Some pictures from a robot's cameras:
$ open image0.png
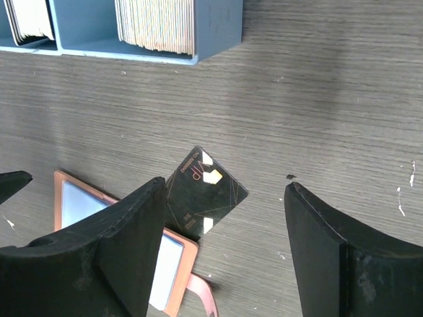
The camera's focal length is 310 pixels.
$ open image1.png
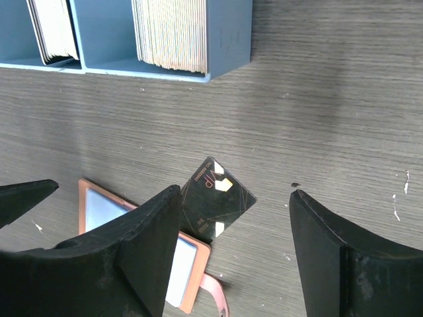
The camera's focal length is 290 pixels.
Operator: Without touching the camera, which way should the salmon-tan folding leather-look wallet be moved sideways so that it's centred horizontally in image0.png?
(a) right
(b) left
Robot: a
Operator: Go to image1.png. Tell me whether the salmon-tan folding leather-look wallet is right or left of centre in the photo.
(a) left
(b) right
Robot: a
